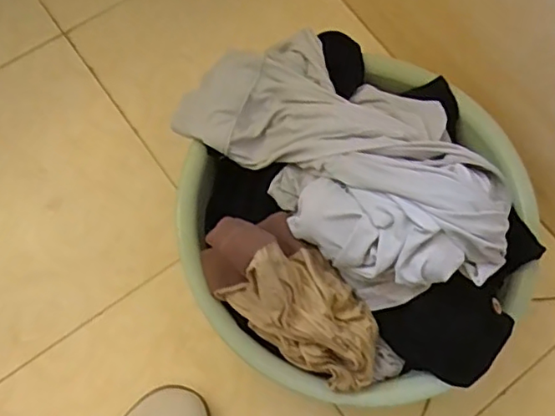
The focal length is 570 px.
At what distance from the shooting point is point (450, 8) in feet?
1.895

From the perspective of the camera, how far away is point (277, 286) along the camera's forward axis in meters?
0.401

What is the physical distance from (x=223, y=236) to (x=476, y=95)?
0.347 metres

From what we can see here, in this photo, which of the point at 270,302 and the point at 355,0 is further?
the point at 355,0

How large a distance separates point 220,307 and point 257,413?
0.154 meters

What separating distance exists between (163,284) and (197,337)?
65 millimetres

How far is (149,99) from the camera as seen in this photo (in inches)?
25.50

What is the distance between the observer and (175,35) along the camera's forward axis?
0.658m

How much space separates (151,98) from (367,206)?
339 mm

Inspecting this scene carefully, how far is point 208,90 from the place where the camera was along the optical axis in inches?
20.16

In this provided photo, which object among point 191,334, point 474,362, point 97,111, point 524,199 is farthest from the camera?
point 97,111

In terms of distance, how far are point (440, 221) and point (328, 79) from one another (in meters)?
0.183

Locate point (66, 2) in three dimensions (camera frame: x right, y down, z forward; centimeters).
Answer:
(-25.8, -25.2, 70.1)

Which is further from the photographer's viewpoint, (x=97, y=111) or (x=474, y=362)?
(x=97, y=111)

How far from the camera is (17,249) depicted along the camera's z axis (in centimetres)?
57.8

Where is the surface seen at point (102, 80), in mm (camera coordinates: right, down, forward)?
(-199, -145, 652)

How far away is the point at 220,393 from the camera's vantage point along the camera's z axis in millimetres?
554

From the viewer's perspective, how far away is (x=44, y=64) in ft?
2.153

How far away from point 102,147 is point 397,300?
0.371 metres

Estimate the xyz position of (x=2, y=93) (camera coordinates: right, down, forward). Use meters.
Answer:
(-0.308, -0.129, 0.641)

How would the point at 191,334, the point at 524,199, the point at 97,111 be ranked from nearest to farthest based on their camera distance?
the point at 524,199
the point at 191,334
the point at 97,111

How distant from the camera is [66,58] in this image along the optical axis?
0.657m
